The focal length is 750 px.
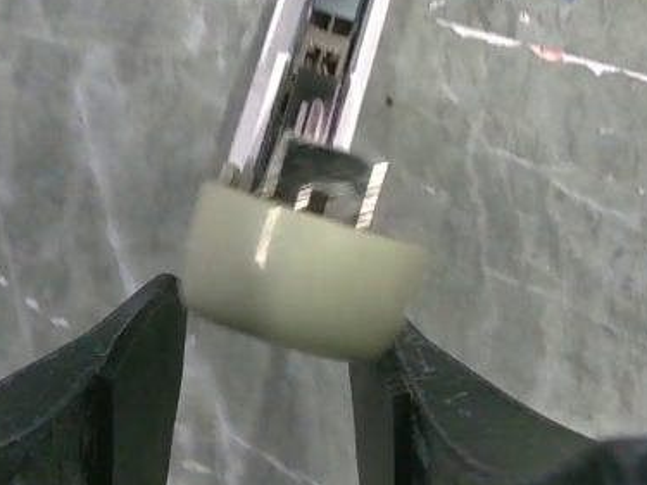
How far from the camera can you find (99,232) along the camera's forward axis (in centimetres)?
20.0

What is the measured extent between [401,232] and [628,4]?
0.316 feet

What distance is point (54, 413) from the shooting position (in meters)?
0.079

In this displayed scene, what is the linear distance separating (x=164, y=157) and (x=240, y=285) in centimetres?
9.6

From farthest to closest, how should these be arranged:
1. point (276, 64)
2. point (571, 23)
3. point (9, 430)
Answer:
point (571, 23)
point (276, 64)
point (9, 430)

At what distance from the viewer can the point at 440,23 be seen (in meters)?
0.213

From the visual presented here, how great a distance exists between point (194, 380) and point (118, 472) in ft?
0.341

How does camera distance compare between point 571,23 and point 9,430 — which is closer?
point 9,430

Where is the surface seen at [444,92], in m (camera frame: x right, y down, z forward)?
(0.034, -0.043, 0.210)

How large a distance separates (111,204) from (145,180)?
11mm

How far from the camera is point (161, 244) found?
200mm

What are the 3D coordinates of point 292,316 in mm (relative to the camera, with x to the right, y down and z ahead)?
(-5, 11, 117)

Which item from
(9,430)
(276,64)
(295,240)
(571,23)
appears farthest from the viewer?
(571,23)

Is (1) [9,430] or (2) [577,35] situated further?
(2) [577,35]

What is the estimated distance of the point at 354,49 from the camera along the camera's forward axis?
0.606 feet

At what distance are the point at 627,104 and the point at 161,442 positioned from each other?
161 millimetres

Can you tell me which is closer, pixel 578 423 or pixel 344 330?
pixel 344 330

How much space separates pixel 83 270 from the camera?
19.9cm

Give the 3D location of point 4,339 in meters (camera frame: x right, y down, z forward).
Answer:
(-0.084, 0.025, 0.195)

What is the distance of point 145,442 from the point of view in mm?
108

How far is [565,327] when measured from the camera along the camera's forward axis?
0.661 ft

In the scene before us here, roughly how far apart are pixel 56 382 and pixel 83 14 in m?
0.150

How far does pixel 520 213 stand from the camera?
20.6 centimetres
